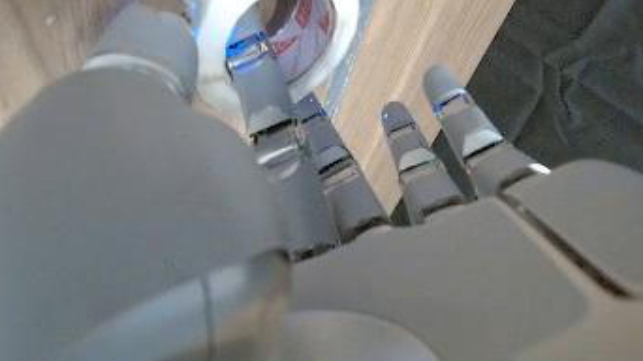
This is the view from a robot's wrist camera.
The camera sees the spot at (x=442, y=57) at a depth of 36.8 cm.
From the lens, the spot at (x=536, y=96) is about 43.3 cm away.
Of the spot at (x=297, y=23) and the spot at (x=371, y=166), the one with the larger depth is the spot at (x=371, y=166).
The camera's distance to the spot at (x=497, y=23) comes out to 41.4 cm.
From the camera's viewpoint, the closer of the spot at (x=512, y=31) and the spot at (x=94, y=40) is the spot at (x=94, y=40).
